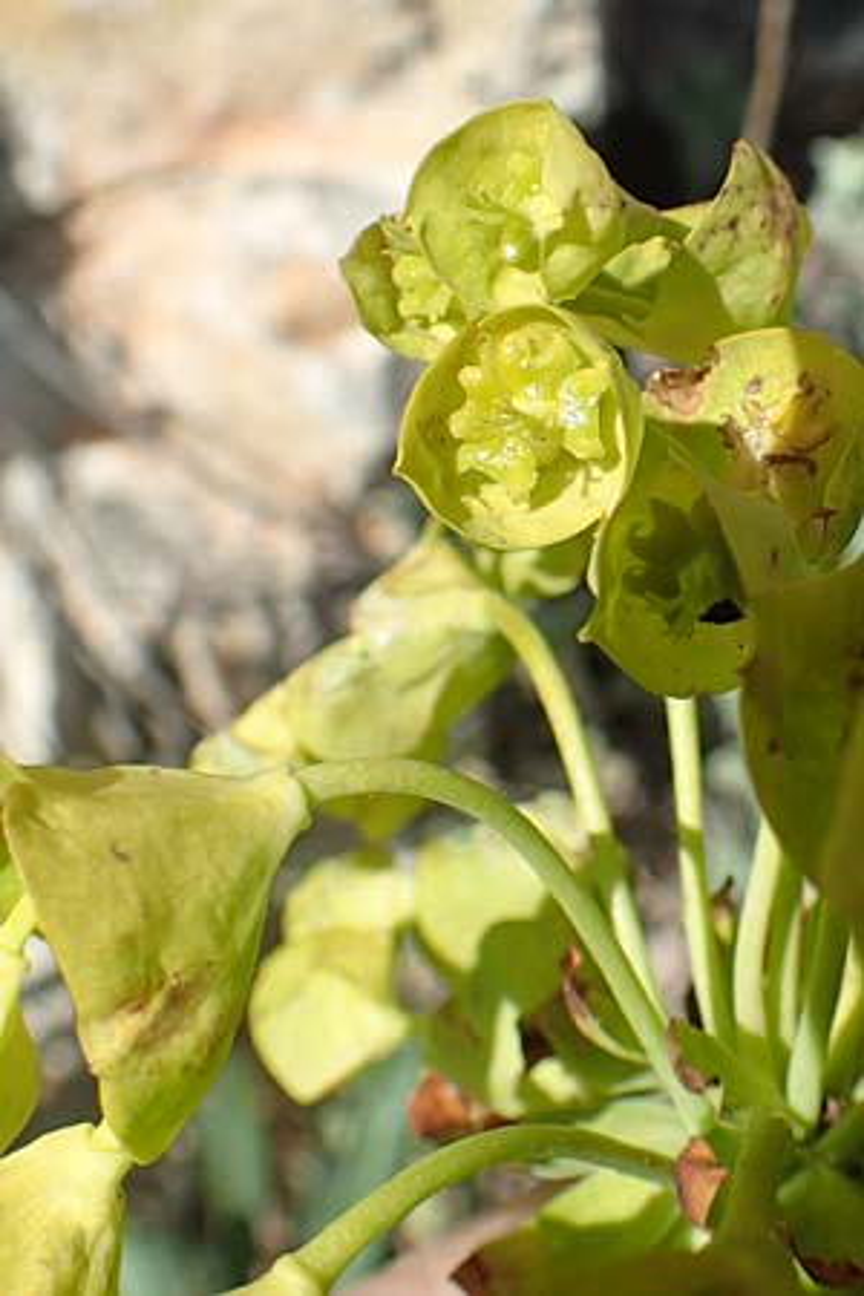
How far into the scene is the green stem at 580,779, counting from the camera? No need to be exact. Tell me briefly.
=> The range from the camera to the green stem at 580,779 is 20 centimetres.
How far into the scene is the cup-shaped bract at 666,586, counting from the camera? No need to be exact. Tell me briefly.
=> The range from the camera to the cup-shaped bract at 666,586 is 18 centimetres.
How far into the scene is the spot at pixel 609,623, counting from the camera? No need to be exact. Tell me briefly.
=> The range from the camera to the spot at pixel 609,623 is 17 centimetres.
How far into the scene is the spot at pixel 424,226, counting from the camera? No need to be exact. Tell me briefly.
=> The range from the camera to the spot at pixel 424,226 is 18 centimetres.
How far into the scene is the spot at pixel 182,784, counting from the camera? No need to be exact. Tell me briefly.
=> The range from the camera to the spot at pixel 182,784 is 17 centimetres.
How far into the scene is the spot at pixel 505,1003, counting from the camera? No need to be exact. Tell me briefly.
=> The range from the camera to the spot at pixel 505,1003 is 21 centimetres.
